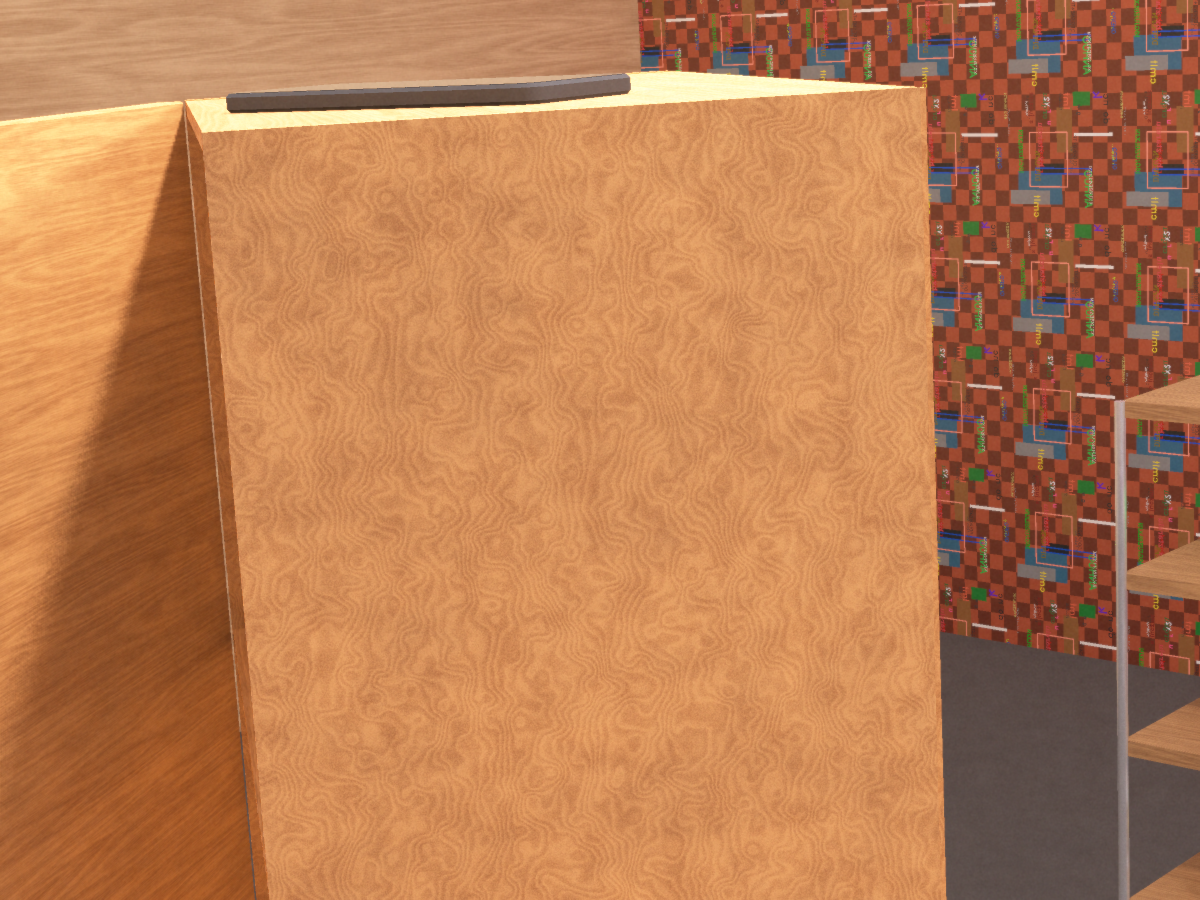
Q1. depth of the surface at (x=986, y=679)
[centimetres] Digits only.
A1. 419.4

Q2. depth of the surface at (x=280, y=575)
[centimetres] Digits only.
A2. 77.4

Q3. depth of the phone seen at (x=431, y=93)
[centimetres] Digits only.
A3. 85.6

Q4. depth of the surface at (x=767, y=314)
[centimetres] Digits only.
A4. 79.2

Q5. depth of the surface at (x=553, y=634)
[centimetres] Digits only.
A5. 79.8

